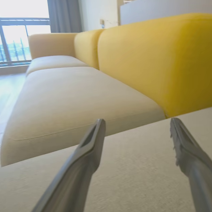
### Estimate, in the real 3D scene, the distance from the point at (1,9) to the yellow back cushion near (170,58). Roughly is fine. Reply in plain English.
Straight line: 3.3 m.

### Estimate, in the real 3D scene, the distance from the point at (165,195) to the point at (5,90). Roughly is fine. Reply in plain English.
Straight line: 2.3 m.

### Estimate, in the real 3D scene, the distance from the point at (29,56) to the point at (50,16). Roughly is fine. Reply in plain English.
Straight line: 0.8 m.

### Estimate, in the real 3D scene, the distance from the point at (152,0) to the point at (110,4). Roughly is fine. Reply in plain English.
Straight line: 0.8 m.

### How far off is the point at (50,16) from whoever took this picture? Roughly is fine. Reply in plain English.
It's roughly 3.0 m from the lens.

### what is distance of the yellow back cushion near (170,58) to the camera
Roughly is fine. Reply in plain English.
That's 0.6 m.

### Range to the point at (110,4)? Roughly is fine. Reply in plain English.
I'd say 1.7 m.

